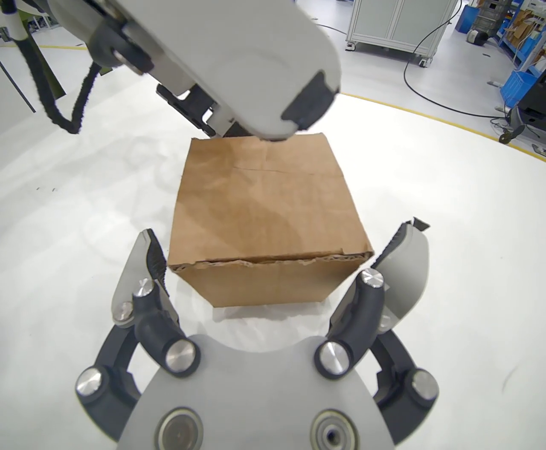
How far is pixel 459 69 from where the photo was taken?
2.002 metres

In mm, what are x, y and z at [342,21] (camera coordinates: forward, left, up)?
(2934, -1324, 3121)

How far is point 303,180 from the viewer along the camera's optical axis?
0.307ft

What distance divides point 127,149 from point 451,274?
35.6cm

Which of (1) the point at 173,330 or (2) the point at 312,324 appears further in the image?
(2) the point at 312,324

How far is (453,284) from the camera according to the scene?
148 mm

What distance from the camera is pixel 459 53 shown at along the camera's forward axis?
2310 millimetres

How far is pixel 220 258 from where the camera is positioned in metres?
0.084

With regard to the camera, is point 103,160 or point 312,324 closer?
point 312,324

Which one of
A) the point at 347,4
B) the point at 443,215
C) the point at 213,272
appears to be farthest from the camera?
the point at 347,4

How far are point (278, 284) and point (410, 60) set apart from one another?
3238mm

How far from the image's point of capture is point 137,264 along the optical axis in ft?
0.297

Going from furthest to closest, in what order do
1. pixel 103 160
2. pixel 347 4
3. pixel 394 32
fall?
pixel 347 4 → pixel 394 32 → pixel 103 160

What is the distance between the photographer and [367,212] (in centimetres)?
18.8

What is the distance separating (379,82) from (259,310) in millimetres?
2407

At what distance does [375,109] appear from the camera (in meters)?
0.283

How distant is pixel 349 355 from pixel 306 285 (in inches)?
2.25

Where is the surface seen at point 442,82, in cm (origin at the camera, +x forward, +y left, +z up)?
(180.1, -181.9, 136.5)

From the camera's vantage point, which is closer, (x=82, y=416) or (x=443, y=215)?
(x=82, y=416)

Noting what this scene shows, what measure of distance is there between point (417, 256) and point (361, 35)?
124.09 inches

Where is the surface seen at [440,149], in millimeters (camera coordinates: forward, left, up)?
(234, -225, 88)

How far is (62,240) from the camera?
18.2 centimetres
